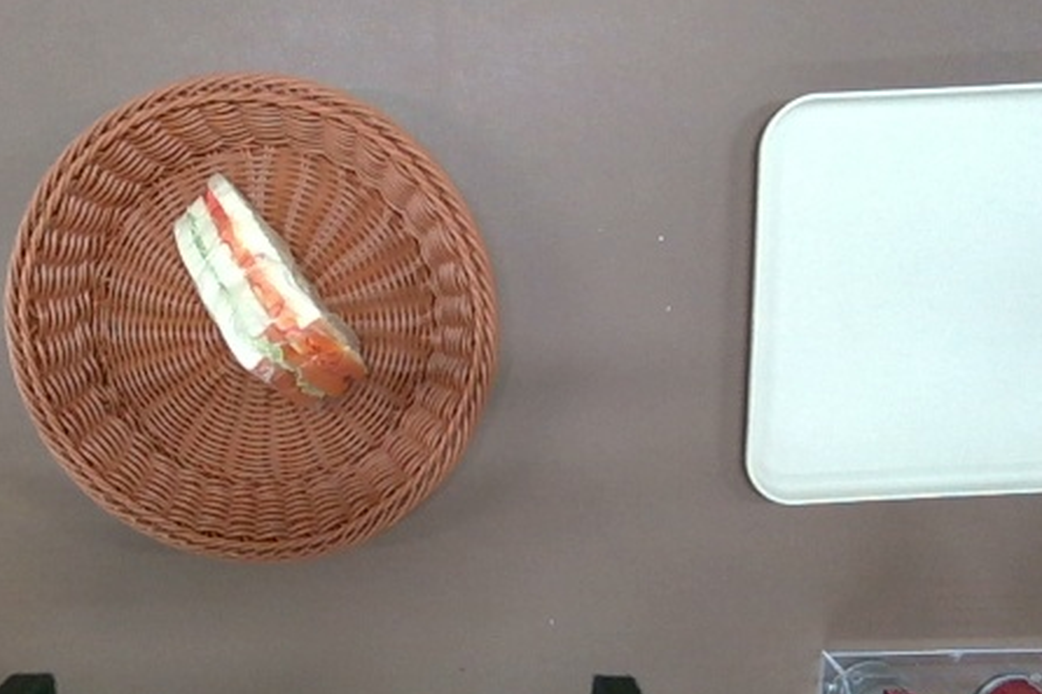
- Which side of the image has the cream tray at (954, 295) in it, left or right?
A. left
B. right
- B.
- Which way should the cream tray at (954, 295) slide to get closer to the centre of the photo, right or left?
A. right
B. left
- B.
